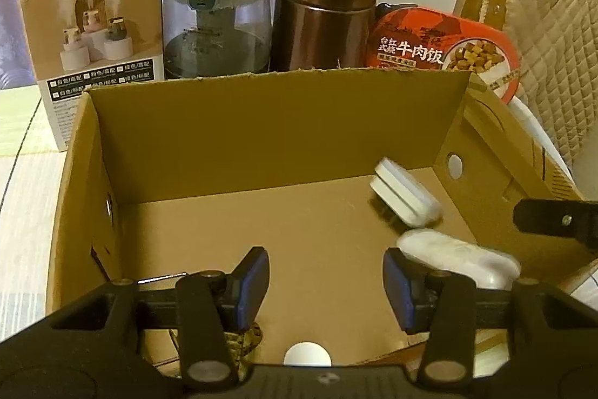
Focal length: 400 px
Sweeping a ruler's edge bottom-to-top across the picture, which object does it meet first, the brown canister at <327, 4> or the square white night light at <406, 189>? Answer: the square white night light
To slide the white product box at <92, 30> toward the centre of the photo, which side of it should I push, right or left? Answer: left
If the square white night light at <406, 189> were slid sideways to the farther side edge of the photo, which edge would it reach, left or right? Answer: left
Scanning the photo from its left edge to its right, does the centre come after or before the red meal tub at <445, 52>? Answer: before
